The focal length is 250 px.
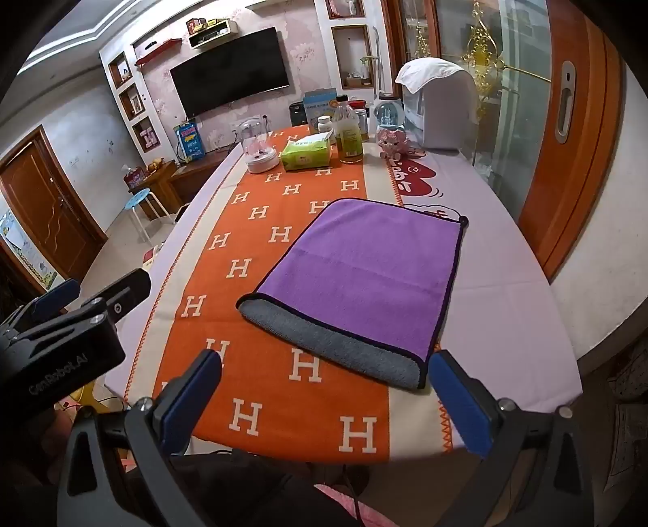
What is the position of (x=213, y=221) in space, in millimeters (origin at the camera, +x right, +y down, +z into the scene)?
(-290, -150, 588)

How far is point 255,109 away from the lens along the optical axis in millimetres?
1932

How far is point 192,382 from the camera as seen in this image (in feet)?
0.27

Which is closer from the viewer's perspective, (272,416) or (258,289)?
(272,416)

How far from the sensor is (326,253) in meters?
0.44

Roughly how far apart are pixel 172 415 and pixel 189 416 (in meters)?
0.01

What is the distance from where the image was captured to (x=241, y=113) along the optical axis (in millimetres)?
1953

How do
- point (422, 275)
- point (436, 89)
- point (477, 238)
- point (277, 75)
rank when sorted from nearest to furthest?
point (422, 275), point (477, 238), point (436, 89), point (277, 75)

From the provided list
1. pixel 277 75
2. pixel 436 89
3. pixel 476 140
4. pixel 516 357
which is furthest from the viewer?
pixel 277 75

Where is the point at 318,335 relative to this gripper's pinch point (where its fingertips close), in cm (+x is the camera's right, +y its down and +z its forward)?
(-0.9, 4.1, 20.5)

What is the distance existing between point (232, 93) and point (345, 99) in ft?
6.52

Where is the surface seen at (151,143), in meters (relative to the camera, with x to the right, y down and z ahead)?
(-1.996, -1.559, 2.013)

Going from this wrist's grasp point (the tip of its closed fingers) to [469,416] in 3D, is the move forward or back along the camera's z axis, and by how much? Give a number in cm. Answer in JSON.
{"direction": "back", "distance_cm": 5.7}

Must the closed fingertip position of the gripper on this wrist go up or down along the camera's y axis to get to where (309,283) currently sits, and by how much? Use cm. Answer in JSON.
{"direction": "up", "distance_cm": 2.9}

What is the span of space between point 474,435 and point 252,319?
344 millimetres

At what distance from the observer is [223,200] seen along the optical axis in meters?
0.65

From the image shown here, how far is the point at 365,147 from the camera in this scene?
71.5 cm

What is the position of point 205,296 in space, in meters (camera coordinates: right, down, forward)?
(-0.227, 0.034, 0.430)

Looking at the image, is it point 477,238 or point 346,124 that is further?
point 346,124

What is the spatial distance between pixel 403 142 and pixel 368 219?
1.094 feet

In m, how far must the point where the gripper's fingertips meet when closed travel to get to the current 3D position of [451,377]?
0.07

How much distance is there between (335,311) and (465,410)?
11.39 inches

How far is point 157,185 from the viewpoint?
2.00m

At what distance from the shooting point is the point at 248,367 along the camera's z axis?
0.33 metres

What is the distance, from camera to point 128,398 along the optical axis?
1.014 feet

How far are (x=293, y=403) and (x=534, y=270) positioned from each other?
47.1 cm
